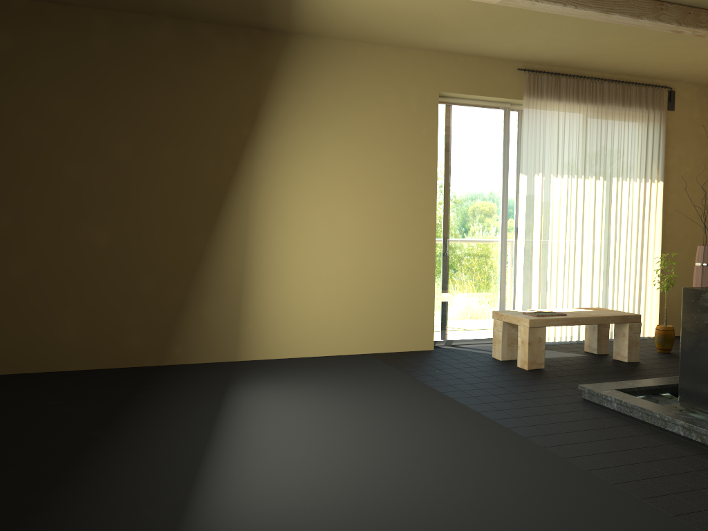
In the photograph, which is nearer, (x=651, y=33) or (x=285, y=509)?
(x=285, y=509)

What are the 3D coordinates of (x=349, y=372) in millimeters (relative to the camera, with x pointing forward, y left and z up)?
(4617, 34, -875)

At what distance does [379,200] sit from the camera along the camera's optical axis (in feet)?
17.4

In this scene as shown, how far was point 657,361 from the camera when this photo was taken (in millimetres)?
5159

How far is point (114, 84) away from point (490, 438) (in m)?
3.60

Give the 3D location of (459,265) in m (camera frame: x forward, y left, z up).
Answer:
(5.79, -1.00, -0.08)

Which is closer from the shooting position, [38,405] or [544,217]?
[38,405]

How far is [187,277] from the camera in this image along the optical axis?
478 centimetres

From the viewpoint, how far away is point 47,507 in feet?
7.59

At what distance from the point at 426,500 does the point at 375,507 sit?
8.6 inches

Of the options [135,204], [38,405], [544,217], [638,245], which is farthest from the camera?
[638,245]

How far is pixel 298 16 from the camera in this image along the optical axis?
4.58m

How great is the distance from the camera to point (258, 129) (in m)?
4.92

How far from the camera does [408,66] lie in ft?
17.5

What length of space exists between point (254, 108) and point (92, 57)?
1.23 m

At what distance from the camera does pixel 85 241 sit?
14.9ft

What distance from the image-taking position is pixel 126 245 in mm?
4626

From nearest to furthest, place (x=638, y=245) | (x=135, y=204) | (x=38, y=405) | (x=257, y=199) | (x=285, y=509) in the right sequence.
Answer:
(x=285, y=509), (x=38, y=405), (x=135, y=204), (x=257, y=199), (x=638, y=245)

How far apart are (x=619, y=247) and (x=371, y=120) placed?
2889mm

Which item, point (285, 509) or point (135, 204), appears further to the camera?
point (135, 204)

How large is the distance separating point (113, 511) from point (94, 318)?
256 centimetres

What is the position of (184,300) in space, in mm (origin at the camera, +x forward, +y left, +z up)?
(4785, 1325, -345)

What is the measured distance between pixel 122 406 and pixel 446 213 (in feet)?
10.9
